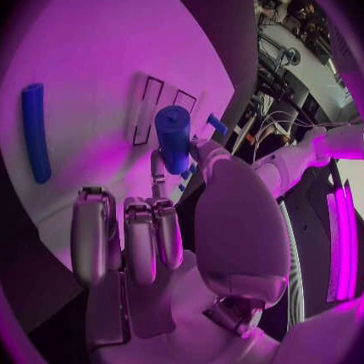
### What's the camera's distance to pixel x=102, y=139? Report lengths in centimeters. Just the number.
8.4

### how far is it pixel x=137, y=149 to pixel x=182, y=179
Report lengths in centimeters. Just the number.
20.9

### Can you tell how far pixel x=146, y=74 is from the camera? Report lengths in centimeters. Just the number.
8.0

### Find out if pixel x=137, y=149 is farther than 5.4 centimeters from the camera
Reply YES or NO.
YES

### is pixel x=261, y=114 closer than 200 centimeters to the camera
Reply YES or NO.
YES

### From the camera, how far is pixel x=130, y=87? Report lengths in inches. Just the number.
3.0

